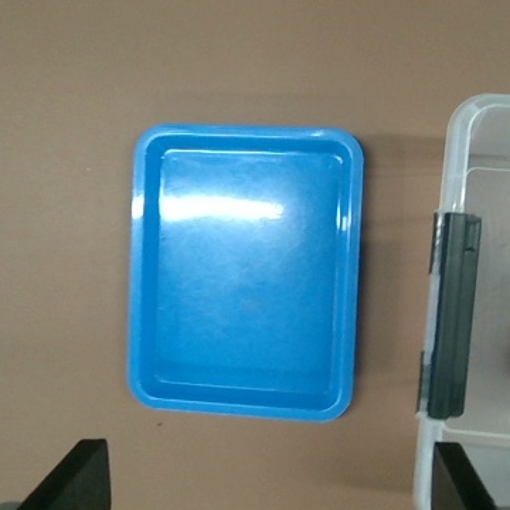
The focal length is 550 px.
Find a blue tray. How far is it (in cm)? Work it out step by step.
Pixel: (245, 233)
Opposite edges: (237, 414), (250, 128)
Apparent size = √((250 - 237)² + (414 - 128)²) = 286 px
True size ≈ 32.6 cm
Depth = focal length × true size / apparent size = 550 × 32.6 / 286 = 62.7 cm
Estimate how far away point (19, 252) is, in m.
0.675
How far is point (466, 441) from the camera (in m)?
0.634
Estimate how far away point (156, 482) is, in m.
0.674
